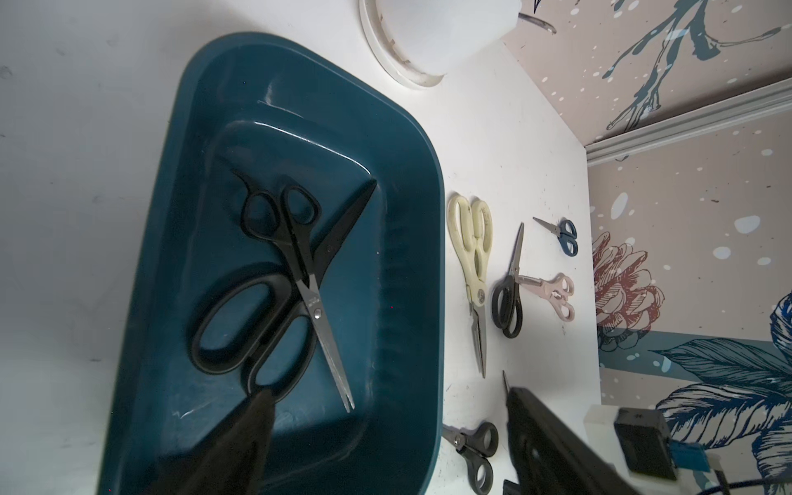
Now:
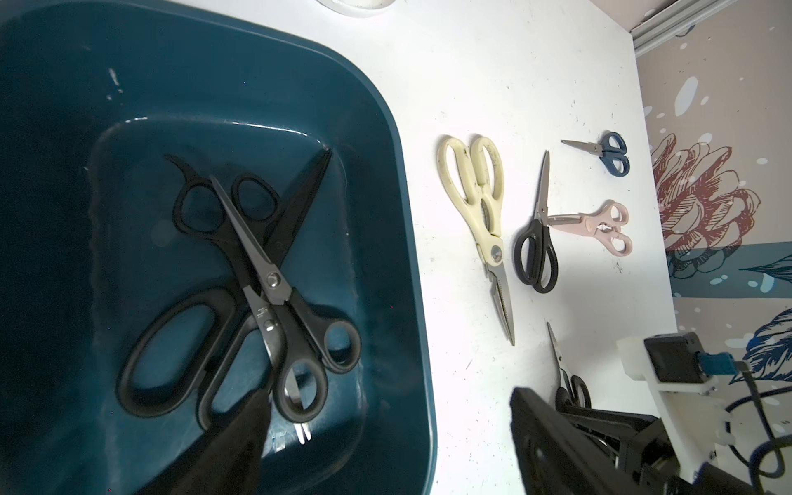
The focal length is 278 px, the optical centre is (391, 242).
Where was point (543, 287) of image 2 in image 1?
[510, 333]
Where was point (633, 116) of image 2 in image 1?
[582, 211]
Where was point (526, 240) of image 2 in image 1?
[502, 291]
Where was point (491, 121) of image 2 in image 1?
[487, 189]
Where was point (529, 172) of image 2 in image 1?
[508, 236]
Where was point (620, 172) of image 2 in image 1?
[571, 253]
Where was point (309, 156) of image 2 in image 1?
[359, 183]
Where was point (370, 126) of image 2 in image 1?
[422, 175]
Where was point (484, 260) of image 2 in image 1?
[471, 299]
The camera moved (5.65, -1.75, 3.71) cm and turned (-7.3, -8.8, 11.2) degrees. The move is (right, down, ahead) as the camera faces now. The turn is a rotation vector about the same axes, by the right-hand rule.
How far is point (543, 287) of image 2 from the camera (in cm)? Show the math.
Same point in image 1: (510, 333)
Lens distortion: small
With the camera's turn undone = (510, 333) rotated by (7.3, 8.8, -11.2) degrees = (573, 271)
Shift in x = 573 - 543 = 30 px
Pixels from centre = 573 - 391 = 182 px
Depth = (focal length * move right - pixels from centre * move ahead) / shift = (278 * 5.65 - 182 * 3.71) / 30 = (1570.7 - 675.22) / 30 = 895.48 / 30 = 29.8 cm
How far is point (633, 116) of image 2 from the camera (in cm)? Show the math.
Same point in image 1: (582, 211)
Lens distortion: small
With the camera's turn undone = (582, 211) rotated by (7.3, 8.8, -11.2) degrees = (645, 120)
Shift in x = 645 - 633 = 12 px
Pixels from centre = 645 - 391 = 254 px
Depth = (focal length * move right - pixels from centre * move ahead) / shift = (278 * 5.65 - 254 * 3.71) / 12 = (1570.7 - 942.34) / 12 = 628.36 / 12 = 52.4 cm
